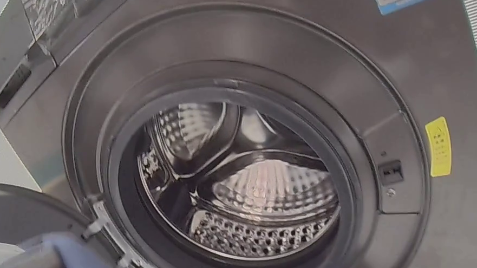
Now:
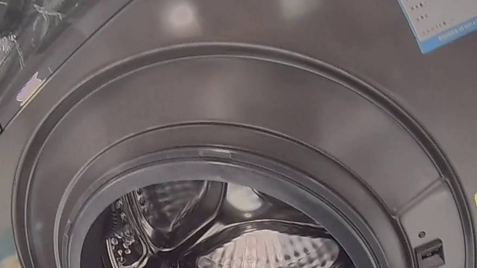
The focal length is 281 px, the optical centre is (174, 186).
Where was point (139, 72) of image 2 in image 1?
[171, 22]
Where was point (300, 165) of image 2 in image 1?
[288, 94]
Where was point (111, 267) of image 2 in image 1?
[142, 183]
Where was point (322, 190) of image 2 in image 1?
[305, 114]
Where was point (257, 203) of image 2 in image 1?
[267, 136]
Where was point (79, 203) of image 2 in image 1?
[121, 123]
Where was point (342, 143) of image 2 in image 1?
[320, 79]
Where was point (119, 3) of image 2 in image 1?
out of view
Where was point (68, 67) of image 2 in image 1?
[115, 16]
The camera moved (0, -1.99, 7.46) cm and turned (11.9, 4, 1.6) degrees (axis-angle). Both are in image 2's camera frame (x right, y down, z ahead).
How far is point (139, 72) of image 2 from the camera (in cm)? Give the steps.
Match in image 1: (171, 22)
Lens distortion: too large to triangulate
Depth by eye ≈ 18.1 cm
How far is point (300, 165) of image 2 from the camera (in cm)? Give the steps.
Match in image 1: (288, 94)
Lens distortion: too large to triangulate
Depth by eye ≈ 17.4 cm
